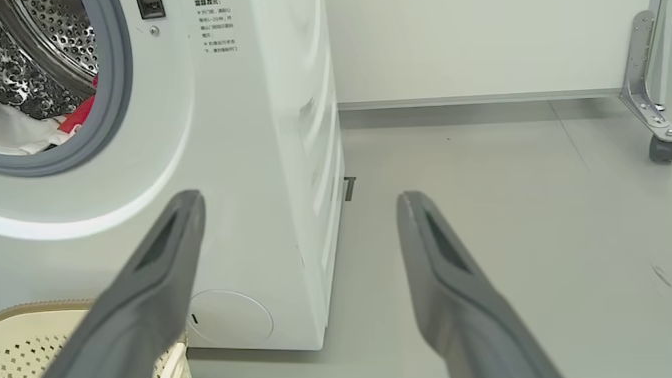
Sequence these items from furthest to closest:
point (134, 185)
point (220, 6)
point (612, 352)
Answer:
point (612, 352), point (134, 185), point (220, 6)

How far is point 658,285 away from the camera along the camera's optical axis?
2.459 feet

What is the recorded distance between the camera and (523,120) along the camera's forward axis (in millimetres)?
1199

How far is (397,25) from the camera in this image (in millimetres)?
1029

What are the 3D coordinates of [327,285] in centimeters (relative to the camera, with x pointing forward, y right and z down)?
(71.3, -1.4, 13.7)

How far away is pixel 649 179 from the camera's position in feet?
3.16

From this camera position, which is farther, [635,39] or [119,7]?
[635,39]

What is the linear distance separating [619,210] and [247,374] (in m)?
0.68

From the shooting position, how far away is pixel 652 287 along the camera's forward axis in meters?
0.75

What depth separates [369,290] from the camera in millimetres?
784

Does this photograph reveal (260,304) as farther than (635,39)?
No

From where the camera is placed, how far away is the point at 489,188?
0.99 m

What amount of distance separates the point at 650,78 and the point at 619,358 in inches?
26.49

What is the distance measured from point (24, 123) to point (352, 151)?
2.329 feet

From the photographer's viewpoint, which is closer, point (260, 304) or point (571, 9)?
point (260, 304)

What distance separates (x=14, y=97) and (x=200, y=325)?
1.261 ft

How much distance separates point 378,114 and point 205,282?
0.82m

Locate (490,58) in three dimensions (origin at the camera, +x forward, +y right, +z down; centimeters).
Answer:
(106.4, 31.4, -27.0)

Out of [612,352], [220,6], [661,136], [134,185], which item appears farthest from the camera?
[661,136]

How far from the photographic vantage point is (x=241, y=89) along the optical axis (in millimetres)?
444

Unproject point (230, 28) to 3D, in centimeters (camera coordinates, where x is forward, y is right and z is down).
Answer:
(41.3, -9.0, -13.6)

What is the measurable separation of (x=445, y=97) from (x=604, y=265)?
48.9 cm

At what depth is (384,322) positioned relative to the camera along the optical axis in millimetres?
725
